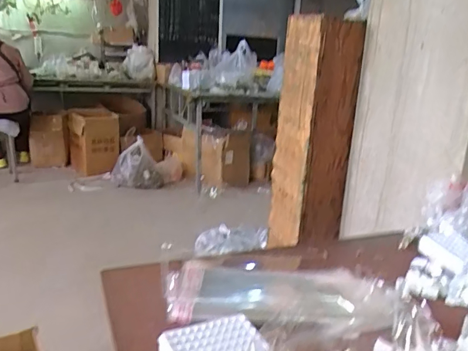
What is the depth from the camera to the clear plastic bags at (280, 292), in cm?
73.4
